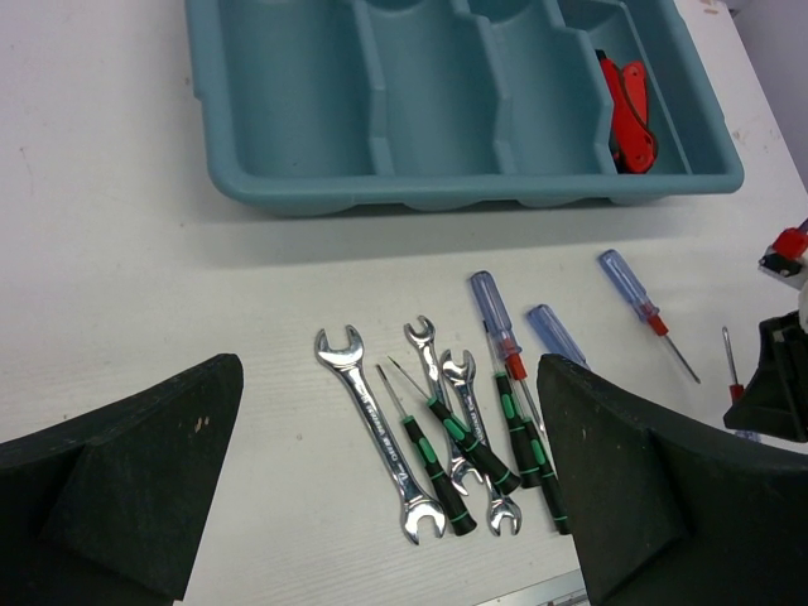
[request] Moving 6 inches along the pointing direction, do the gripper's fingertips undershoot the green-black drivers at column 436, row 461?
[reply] No
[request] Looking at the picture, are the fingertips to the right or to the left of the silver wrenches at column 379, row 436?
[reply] Right
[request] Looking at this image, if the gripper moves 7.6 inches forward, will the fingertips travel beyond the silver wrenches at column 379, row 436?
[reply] Yes
